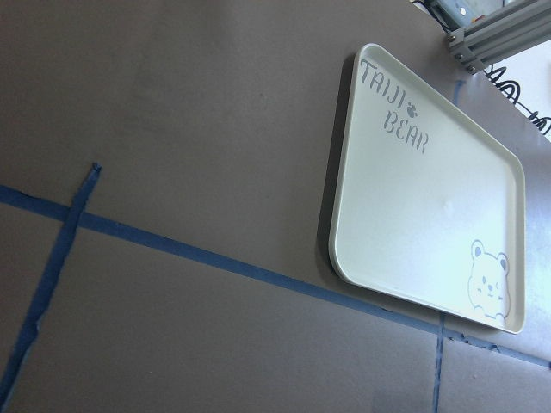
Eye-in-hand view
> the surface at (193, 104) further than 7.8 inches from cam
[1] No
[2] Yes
[2]
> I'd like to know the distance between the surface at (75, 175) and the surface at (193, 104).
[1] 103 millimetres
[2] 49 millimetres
[1]
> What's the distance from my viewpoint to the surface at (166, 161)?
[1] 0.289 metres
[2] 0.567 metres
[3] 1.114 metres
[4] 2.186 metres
[1]
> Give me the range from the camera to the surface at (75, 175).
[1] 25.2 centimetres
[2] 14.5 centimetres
[1]
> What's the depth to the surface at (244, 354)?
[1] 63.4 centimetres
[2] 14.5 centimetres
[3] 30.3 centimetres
[3]
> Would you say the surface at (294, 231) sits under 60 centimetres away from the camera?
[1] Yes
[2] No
[1]
